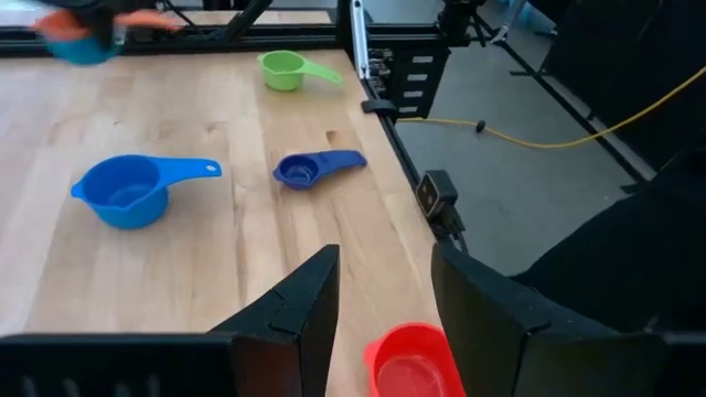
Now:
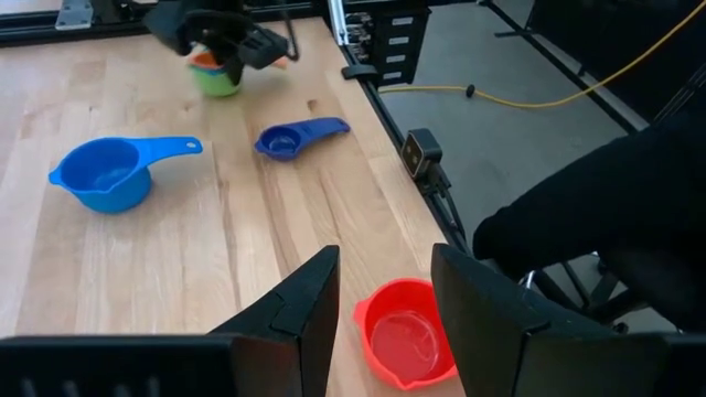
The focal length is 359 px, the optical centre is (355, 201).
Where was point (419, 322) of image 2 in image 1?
[427, 368]
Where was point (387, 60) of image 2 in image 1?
[405, 94]
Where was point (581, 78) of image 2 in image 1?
[590, 123]
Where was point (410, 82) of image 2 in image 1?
[425, 116]
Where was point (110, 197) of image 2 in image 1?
[128, 215]
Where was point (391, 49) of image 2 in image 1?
[409, 84]
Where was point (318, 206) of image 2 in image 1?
[330, 239]
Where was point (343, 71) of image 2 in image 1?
[363, 104]
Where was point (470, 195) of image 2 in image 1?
[475, 231]
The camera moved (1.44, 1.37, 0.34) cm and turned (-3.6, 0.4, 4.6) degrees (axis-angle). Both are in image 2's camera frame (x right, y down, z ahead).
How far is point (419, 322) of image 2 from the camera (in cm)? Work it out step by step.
Same point in image 1: (427, 368)
Lens distortion: small
Corrected for the turn = (427, 368) rotated by (3.6, -0.4, -4.6) degrees = (434, 335)
Shift in x = 434 - 419 = 15 px
Pixels from centre = 434 - 355 = 79 px
Depth = (focal length * move right - pixels from centre * move ahead) / shift = (359 * 1.44 - 79 * 0.34) / 15 = (516.96 - 26.86) / 15 = 490.1 / 15 = 32.7 cm
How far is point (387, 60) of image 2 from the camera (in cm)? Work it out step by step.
Same point in image 1: (405, 94)
Lens distortion: small
Corrected for the turn = (405, 94) rotated by (3.6, -0.4, -4.6) degrees = (394, 65)
Shift in x = 394 - 387 = 7 px, too small to triangulate
Depth by eye ≈ 80.4 cm
